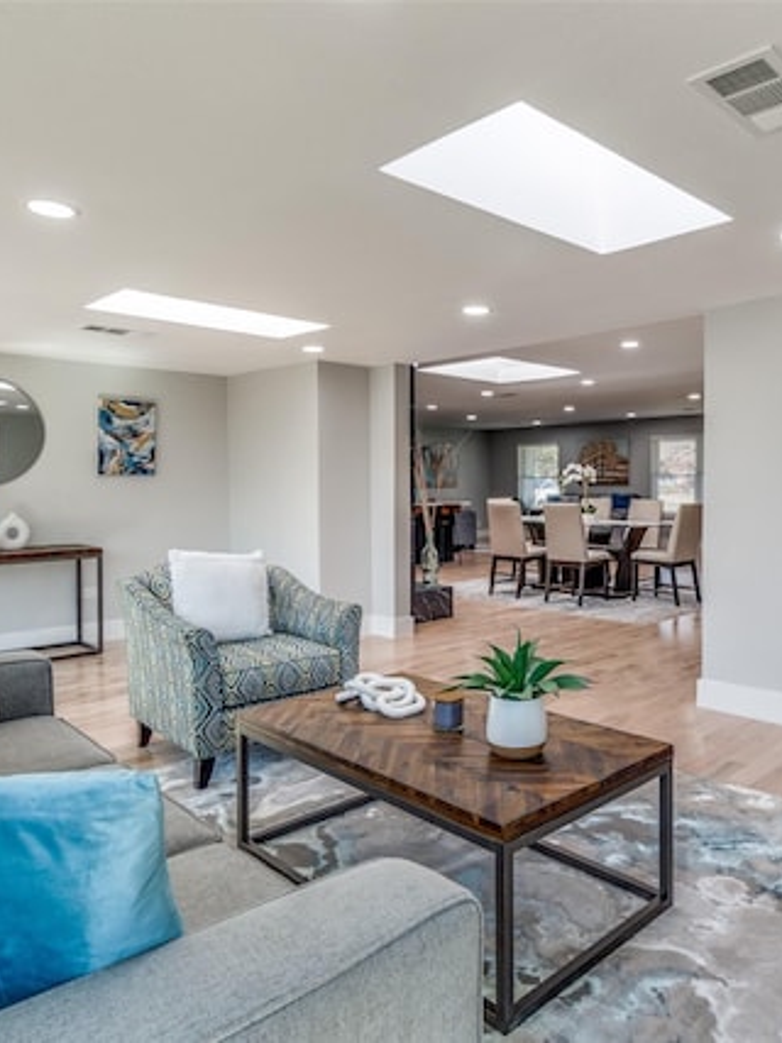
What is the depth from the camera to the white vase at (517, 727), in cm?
202.3
